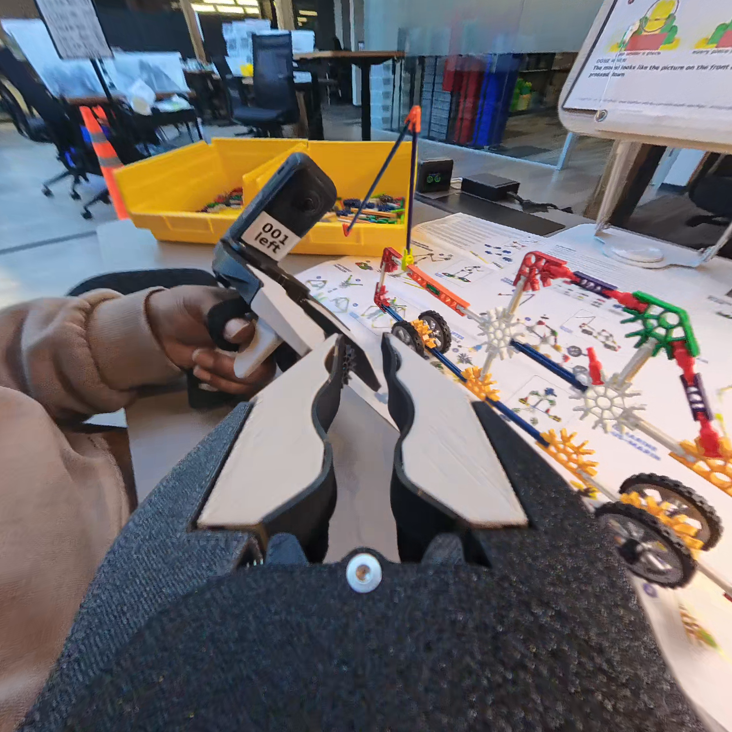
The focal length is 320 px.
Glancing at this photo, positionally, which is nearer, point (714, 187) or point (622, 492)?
point (622, 492)

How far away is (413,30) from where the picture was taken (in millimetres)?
4313

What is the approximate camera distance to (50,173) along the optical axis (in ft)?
12.123

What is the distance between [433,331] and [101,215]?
11.472 ft

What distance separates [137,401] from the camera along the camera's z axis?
0.933ft

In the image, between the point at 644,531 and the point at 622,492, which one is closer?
the point at 644,531

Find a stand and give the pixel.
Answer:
(662, 74)

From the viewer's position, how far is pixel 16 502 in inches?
6.63

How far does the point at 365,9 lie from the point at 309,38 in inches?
95.29

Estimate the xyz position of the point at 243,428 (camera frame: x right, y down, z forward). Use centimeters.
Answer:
(-3.3, 1.7, 8.5)

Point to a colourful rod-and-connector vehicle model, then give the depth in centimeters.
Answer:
[498, 330], 22.5 centimeters

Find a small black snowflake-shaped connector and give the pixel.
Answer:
(348, 360)

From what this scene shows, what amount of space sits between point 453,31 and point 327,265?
539.9 centimetres

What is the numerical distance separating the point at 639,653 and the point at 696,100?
0.524m

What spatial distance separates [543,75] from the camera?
3.780m

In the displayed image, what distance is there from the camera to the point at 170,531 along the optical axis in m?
0.061

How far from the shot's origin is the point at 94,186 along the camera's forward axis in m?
3.178

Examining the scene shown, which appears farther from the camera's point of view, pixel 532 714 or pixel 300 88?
pixel 300 88

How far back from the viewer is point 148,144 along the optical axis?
2223 millimetres

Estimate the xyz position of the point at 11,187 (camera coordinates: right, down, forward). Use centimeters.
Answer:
(-369.9, -186.0, 333.5)

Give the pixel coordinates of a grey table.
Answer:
(357,440)

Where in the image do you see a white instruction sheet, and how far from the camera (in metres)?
(459,245), 0.497 metres
